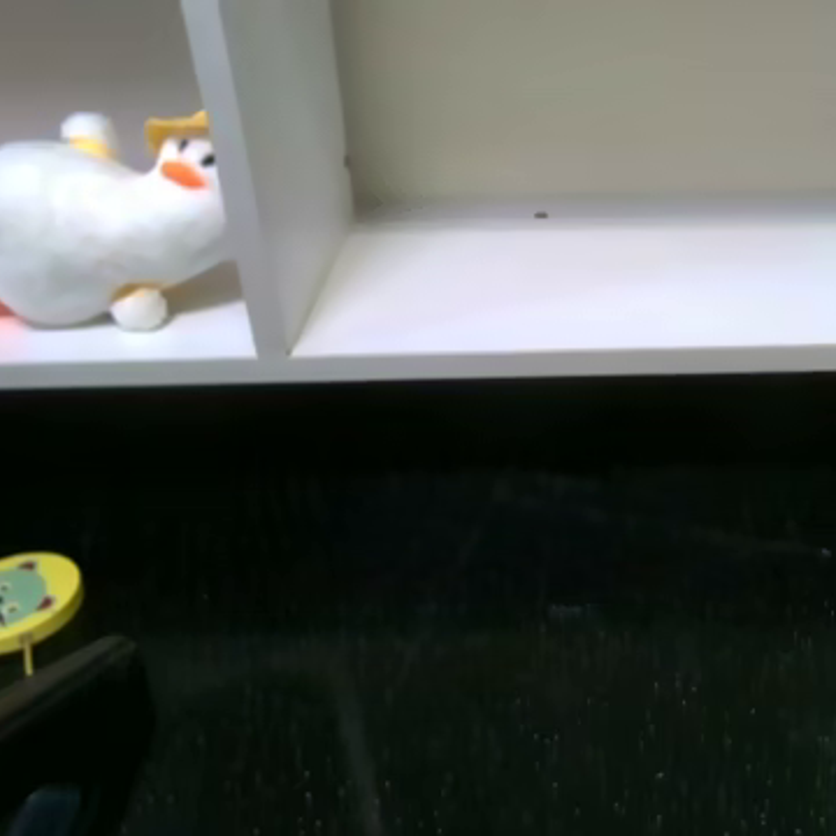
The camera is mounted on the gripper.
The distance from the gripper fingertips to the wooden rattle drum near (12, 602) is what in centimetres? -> About 28.4 centimetres.
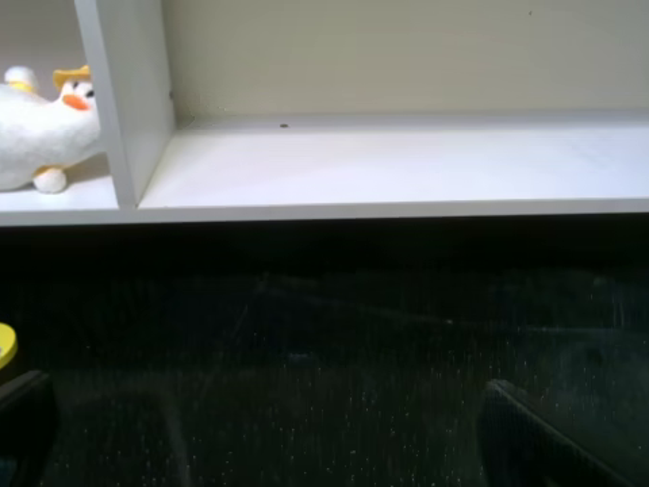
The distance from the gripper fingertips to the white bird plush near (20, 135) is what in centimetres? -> About 29.5 centimetres.
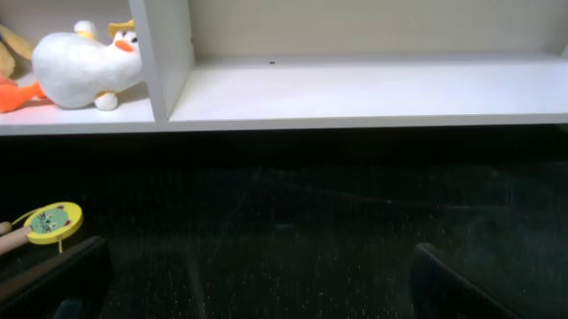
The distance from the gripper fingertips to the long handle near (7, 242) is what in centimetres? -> About 29.3 centimetres.
